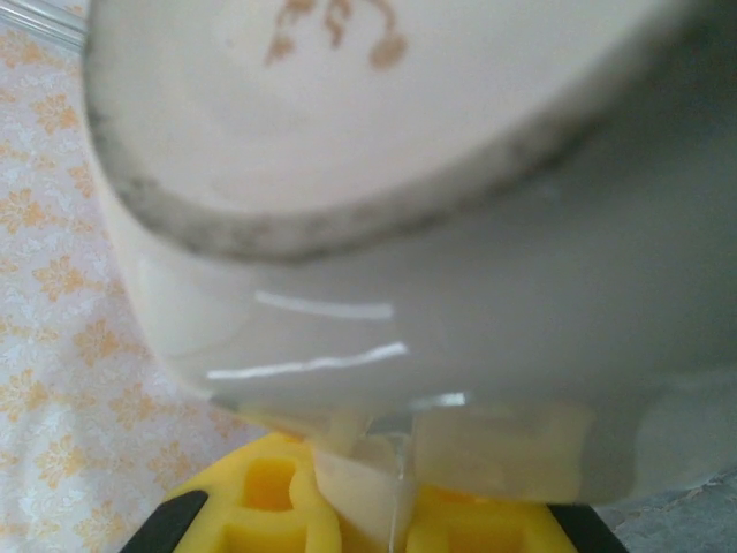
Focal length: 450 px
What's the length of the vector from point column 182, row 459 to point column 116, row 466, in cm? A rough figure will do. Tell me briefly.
The distance of point column 182, row 459 from point column 116, row 466 is about 8 cm.
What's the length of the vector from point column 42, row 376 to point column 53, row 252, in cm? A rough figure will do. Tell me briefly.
The distance of point column 42, row 376 from point column 53, row 252 is about 15 cm.
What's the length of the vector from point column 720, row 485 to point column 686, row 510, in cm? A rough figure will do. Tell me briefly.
The distance of point column 720, row 485 from point column 686, row 510 is about 3 cm.
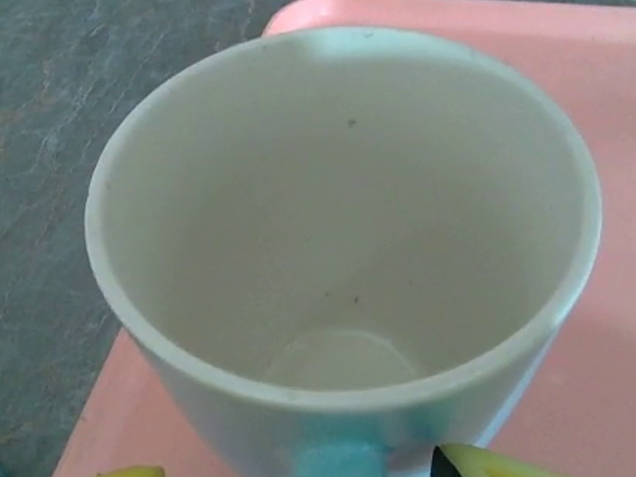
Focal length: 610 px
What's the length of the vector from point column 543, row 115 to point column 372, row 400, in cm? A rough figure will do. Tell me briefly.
The distance of point column 543, row 115 from point column 372, row 400 is about 6 cm.
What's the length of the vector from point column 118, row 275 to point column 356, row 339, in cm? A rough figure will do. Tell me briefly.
The distance of point column 118, row 275 from point column 356, row 339 is about 9 cm.
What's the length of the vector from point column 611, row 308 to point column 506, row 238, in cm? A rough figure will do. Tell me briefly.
The distance of point column 611, row 308 from point column 506, row 238 is about 10 cm.
